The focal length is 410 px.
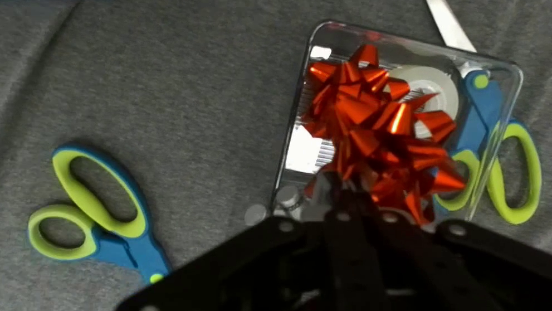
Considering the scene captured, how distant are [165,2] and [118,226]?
152 millimetres

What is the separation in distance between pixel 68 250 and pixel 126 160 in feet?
0.26

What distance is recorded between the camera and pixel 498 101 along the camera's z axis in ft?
0.97

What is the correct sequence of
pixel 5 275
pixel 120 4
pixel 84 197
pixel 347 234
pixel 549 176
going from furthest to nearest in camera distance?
pixel 549 176
pixel 5 275
pixel 84 197
pixel 120 4
pixel 347 234

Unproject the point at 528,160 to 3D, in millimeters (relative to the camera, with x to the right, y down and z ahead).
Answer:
(191, 4, 312)

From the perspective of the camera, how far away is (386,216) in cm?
12.8

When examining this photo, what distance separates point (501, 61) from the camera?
291 millimetres

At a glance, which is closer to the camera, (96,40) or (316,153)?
(96,40)

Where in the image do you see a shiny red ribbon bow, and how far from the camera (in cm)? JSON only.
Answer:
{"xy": [394, 171], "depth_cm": 15.9}

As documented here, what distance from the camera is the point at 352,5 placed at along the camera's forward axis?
270 millimetres

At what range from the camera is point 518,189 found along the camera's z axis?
32.2 cm

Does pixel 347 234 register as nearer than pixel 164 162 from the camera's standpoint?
Yes

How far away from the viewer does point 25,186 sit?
27.5 cm

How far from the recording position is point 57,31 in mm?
250

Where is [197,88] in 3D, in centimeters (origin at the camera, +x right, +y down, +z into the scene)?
(-5.2, -4.5, 27.1)

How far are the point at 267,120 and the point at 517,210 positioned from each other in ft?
0.68

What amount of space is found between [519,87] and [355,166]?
0.21 meters

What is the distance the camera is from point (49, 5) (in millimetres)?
245
